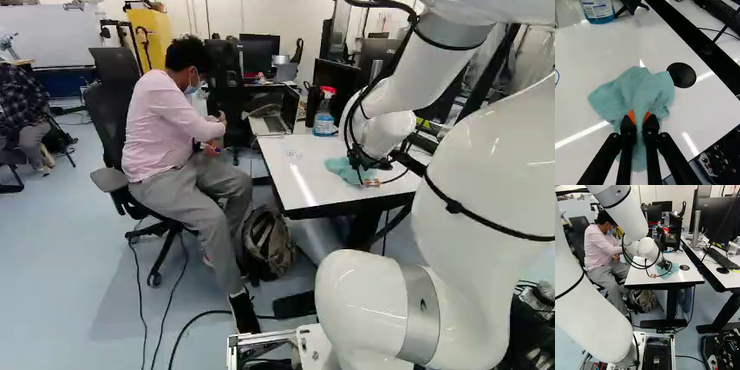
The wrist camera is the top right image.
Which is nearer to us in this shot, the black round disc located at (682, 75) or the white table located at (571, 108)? the white table
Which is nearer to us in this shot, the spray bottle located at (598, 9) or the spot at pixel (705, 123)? the spot at pixel (705, 123)
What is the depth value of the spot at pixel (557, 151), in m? about 0.173 meters
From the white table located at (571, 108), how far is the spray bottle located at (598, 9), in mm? about 335 millimeters
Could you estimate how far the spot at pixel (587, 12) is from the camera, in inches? about 12.0 inches
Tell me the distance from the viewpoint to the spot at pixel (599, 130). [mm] about 201 millimeters
